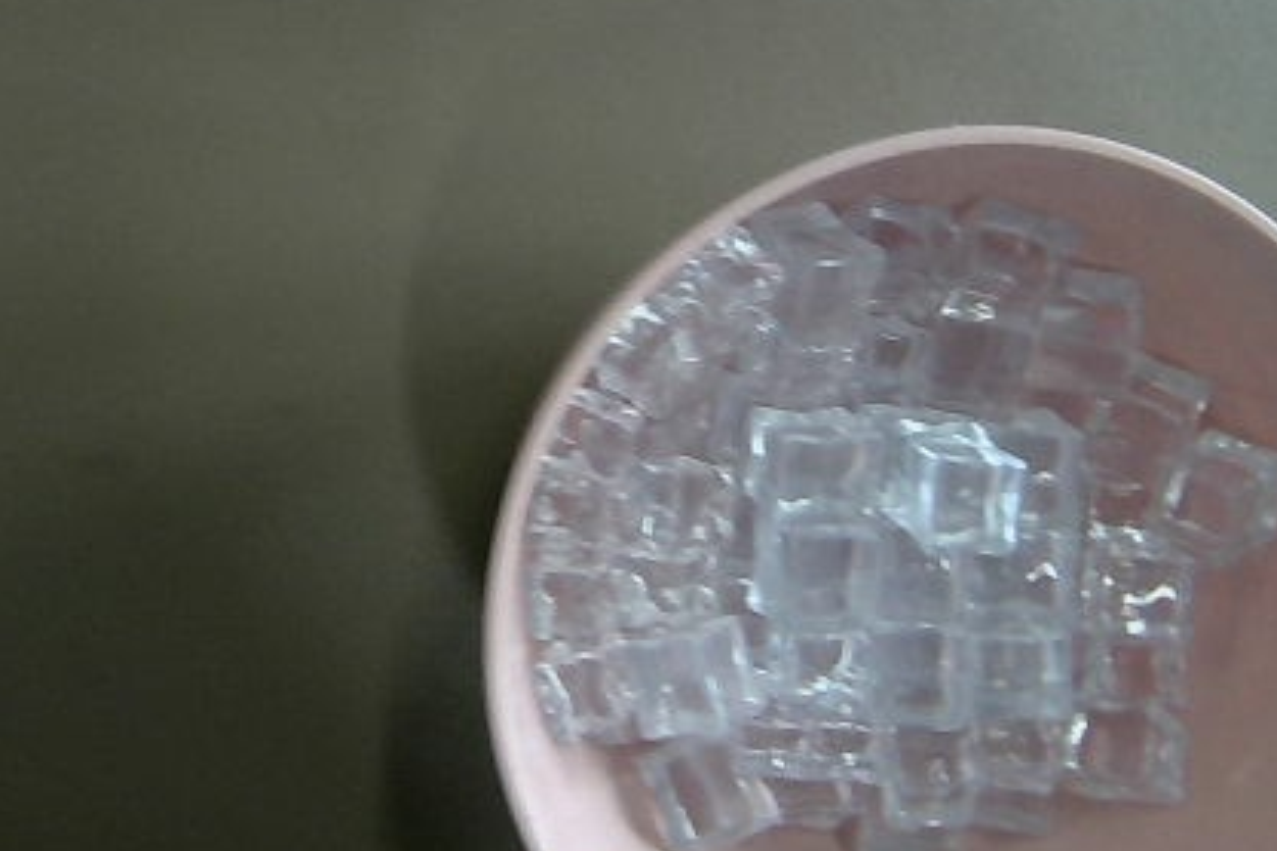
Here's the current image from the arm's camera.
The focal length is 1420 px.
- true width of the ice seen at [708, 806]: 2.3 centimetres.
